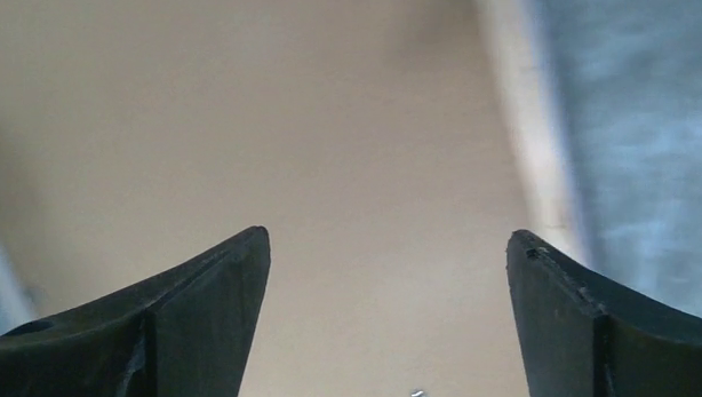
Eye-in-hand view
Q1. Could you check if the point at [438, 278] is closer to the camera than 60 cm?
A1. Yep.

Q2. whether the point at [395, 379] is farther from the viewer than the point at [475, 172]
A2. Yep.

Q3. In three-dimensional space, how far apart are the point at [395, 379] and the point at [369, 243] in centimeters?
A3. That's roughly 8.5 cm.

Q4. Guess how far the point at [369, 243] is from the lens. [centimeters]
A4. Somewhere near 26.1 cm.

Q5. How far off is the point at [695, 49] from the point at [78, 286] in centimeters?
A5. I get 43.1 cm.

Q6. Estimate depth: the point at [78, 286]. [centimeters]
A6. It's 40.9 cm away.

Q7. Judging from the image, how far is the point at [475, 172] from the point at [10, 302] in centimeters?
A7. Best guess: 44.2 cm.

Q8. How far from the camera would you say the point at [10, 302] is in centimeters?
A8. Approximately 46.9 cm.

